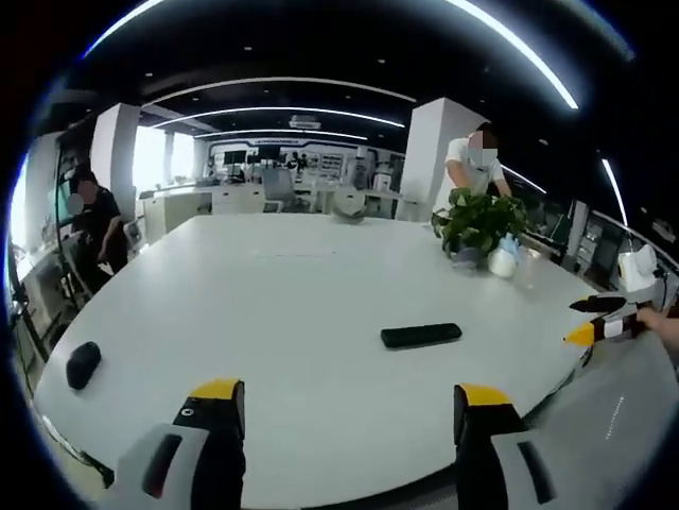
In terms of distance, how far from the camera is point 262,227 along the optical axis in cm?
83.6

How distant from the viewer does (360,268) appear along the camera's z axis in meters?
0.59

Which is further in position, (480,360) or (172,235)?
(172,235)

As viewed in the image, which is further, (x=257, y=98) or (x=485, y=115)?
(x=257, y=98)

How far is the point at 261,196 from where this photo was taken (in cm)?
238.6

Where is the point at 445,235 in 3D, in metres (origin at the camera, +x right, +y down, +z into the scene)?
(0.351, -0.143, 0.785)

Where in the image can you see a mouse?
[82,364]

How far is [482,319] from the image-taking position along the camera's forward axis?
1.383ft

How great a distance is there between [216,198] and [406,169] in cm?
288.5

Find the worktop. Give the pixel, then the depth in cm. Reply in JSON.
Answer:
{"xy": [286, 308], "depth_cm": 39.0}

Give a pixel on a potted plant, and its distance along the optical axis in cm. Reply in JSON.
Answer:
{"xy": [475, 221], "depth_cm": 68.5}

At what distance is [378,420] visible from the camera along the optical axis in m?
0.21

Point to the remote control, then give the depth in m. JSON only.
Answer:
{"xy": [421, 336], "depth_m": 0.343}

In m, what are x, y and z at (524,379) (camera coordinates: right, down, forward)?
(0.289, 0.178, 0.261)

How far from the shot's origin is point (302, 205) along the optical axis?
7.971 feet

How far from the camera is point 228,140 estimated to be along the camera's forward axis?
442.3cm

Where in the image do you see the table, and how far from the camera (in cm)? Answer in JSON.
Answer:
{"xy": [297, 287], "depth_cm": 46.0}

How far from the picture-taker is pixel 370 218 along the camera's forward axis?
1191mm

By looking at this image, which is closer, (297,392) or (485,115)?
(297,392)

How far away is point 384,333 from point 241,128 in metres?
6.28

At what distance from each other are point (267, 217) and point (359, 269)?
2.145ft

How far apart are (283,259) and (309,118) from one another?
18.411 ft
